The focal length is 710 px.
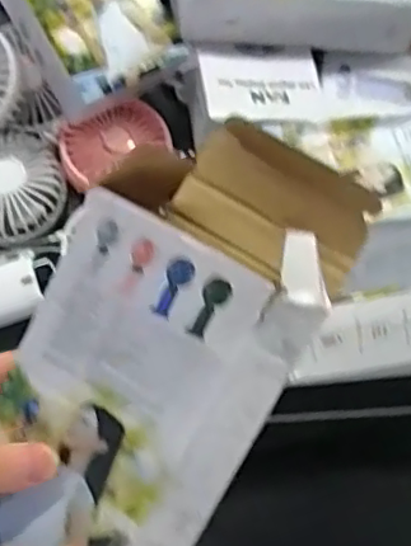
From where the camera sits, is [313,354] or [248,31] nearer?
[313,354]

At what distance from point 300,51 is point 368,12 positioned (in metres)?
0.058

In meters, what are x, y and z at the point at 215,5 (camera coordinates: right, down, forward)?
(0.007, -0.199, 0.524)

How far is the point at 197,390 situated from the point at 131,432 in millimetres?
40

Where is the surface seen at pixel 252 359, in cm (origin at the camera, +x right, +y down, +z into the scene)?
(2.1, 4.0, 33.2)

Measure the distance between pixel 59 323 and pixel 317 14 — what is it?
33.5 centimetres

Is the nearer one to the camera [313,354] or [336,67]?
[313,354]

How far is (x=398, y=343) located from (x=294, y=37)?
252 millimetres

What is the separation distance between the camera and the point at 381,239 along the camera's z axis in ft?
1.568

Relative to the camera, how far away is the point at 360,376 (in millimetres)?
514

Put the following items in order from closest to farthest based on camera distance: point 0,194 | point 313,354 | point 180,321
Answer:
point 180,321 < point 313,354 < point 0,194

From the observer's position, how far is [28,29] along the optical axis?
1.740 ft

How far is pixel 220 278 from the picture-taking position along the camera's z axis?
12.92 inches

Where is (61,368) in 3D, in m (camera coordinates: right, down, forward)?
(-0.072, 0.048, 0.350)

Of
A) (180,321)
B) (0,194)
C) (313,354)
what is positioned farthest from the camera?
(0,194)

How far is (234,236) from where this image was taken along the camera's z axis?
0.364 meters

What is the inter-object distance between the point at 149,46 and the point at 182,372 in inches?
11.80

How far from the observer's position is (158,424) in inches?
13.48

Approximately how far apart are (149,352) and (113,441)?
0.161 ft

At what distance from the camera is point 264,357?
1.093ft

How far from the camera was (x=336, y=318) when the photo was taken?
49.1 centimetres

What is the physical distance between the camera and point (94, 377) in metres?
0.348
